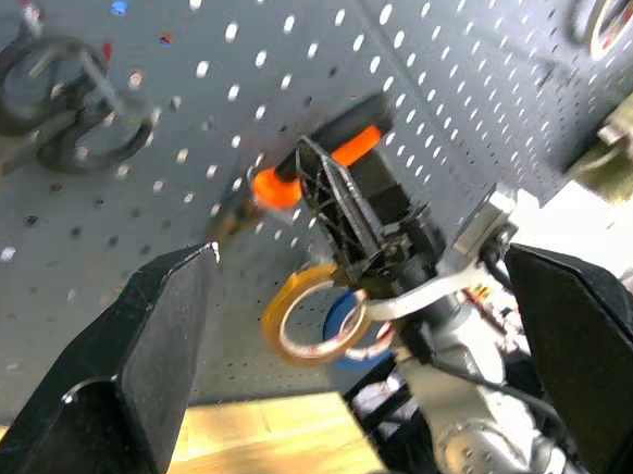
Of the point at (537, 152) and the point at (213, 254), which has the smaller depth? the point at (213, 254)
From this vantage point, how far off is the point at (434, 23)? 30.1 cm
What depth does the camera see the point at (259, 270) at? 38.8 cm
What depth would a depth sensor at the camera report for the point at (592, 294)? 7.4 cm
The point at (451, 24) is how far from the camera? 31.2 cm
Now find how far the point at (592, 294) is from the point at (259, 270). 33.0 cm
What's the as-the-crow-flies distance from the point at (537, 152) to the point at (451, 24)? 31.8 cm
